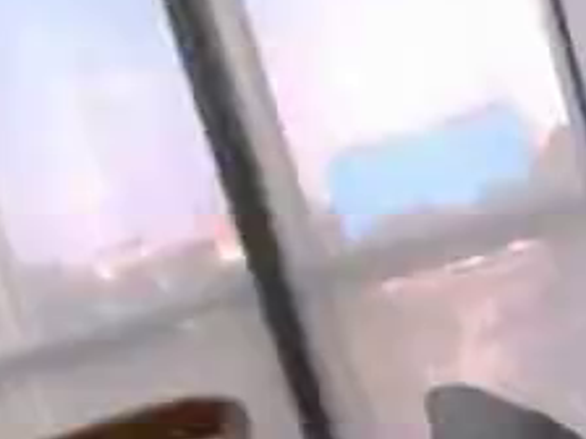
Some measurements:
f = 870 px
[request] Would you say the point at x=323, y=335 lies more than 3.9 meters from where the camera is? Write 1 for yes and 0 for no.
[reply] 0
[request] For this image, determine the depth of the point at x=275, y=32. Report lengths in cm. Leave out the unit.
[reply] 179.9
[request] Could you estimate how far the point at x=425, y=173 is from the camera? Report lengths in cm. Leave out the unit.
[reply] 173.3
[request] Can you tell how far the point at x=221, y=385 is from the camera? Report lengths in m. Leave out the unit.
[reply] 1.882
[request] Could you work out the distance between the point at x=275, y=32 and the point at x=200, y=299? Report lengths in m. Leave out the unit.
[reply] 0.570
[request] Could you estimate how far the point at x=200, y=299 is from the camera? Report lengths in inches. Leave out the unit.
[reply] 74.0
